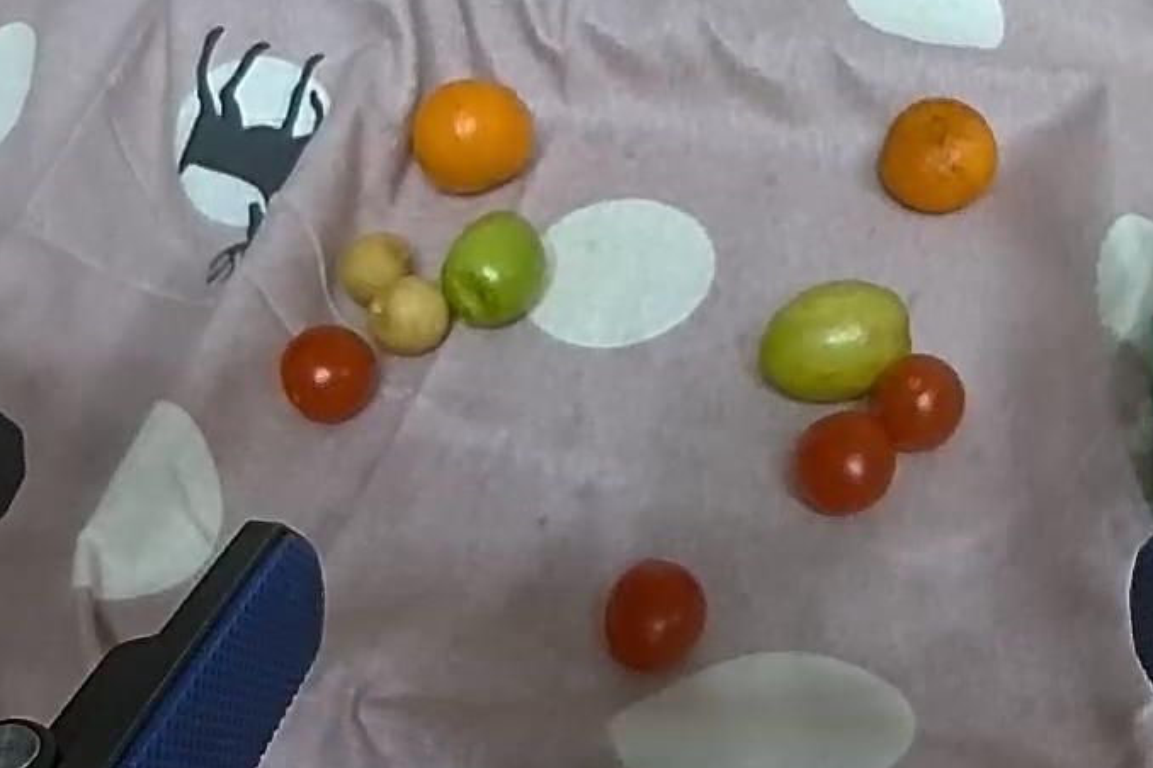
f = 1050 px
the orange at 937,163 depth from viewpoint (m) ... 0.351
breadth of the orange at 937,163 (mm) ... 42
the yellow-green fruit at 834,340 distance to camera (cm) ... 29.6
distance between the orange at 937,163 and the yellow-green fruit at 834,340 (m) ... 0.088
